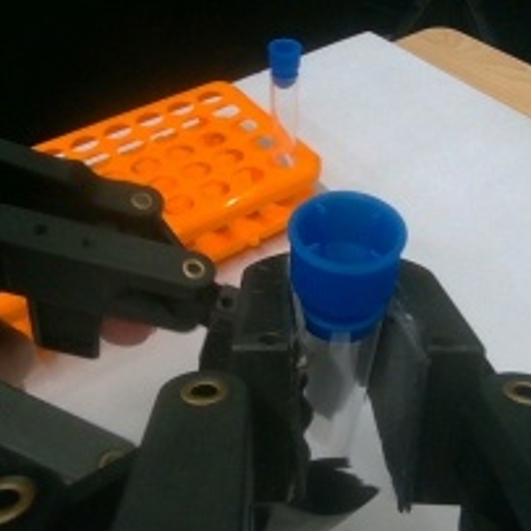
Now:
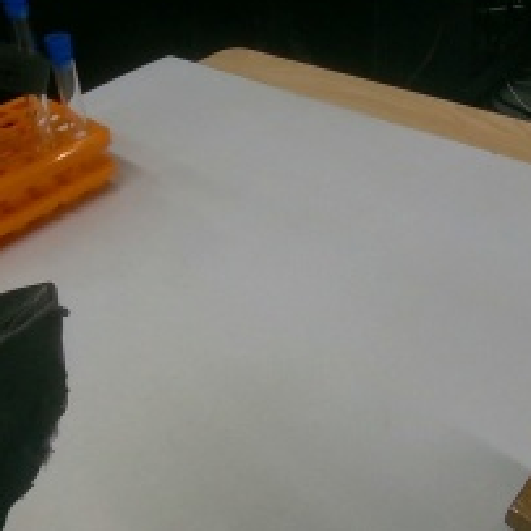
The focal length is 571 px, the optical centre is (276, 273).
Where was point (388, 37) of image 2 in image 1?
out of view
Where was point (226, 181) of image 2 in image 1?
[451, 246]
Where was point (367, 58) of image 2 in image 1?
out of view
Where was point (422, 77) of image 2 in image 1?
out of view
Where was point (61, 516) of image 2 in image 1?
out of view
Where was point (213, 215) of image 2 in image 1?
hidden
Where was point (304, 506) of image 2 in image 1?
out of view
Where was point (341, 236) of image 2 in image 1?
out of view
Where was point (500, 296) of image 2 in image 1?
out of view
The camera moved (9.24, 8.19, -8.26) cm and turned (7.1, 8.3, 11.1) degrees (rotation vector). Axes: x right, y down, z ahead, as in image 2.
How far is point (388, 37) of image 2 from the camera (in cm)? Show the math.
In image 1: out of view, so can't triangulate
Depth by eye ≈ 151.3 cm
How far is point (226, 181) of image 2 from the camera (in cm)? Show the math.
In image 1: (451, 246)
Lens distortion: small
Without the rotation = (451, 246) rotated by (-7.1, -8.3, -11.1) degrees = (363, 292)
Shift in x = 363 − 226 = 137 px
Pixels from centre = 363 − 276 = 87 px
Depth = (focal length × move right − pixels from centre × move ahead) ÷ shift = (571 × 9.24 − 87 × (-8.26)) ÷ 137 = (5276.04 − (-718.62)) ÷ 137 = 5994.66 ÷ 137 = 43.8 cm
